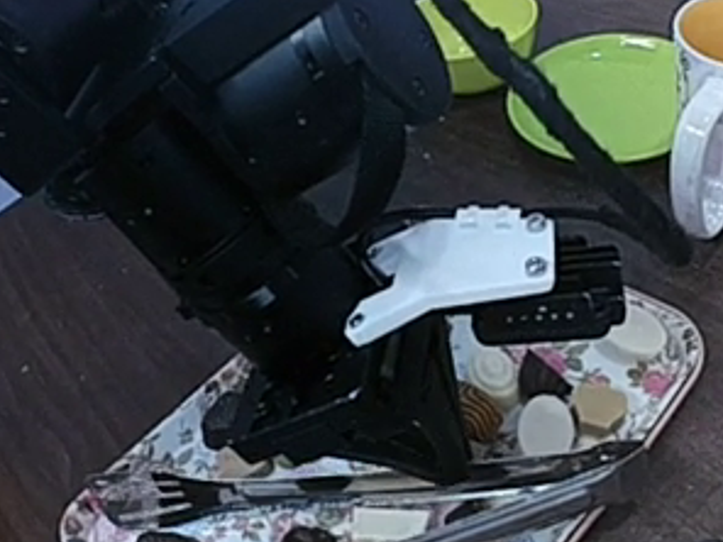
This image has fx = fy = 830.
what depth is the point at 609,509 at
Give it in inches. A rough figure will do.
about 14 inches

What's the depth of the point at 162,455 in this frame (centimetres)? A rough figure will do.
about 44 centimetres

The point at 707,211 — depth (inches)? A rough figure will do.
about 17 inches

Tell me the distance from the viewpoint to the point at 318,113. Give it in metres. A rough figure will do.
about 0.23 metres

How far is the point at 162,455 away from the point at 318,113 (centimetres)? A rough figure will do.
about 28 centimetres

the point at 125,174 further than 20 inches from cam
no

